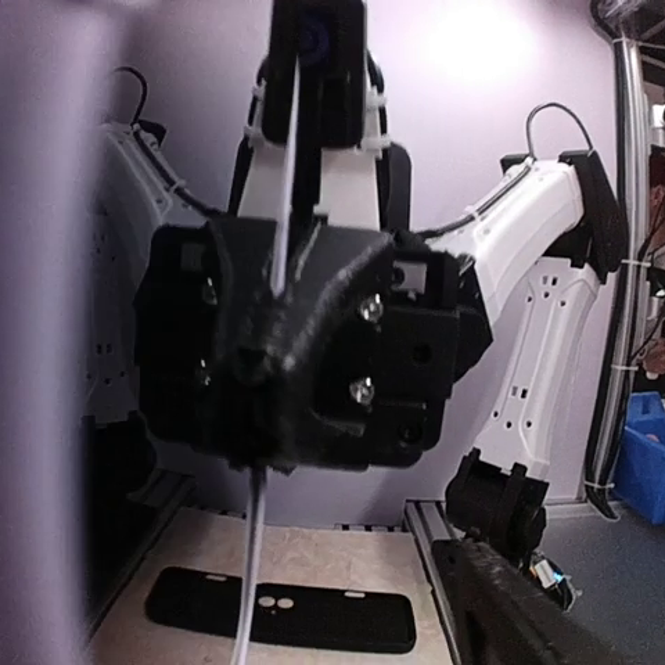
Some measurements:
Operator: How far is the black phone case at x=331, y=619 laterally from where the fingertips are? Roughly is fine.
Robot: Right 0.04 m
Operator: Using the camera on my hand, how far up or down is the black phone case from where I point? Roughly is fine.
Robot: Down 0.31 m
